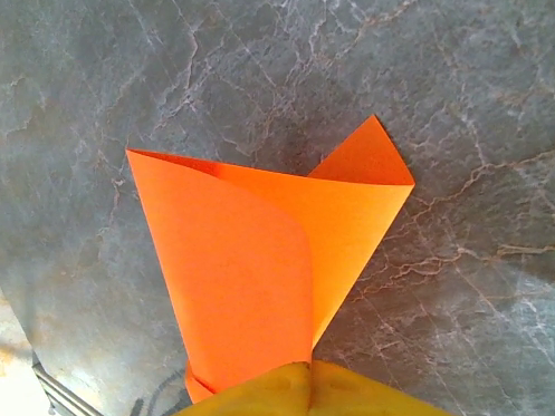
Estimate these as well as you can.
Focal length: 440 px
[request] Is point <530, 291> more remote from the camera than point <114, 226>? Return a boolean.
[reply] False
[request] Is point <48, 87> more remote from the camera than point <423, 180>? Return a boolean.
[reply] True
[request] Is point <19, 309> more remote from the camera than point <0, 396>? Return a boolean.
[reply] False
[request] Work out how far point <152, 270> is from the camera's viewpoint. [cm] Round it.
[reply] Approx. 23cm.
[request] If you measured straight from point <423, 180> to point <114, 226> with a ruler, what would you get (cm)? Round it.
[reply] Approx. 19cm.
